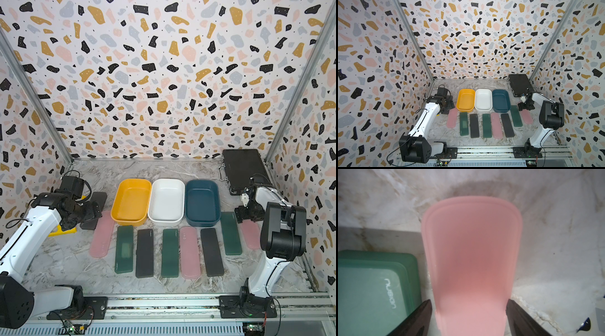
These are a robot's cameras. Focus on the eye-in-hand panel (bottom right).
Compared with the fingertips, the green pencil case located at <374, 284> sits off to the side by 7.2cm left.
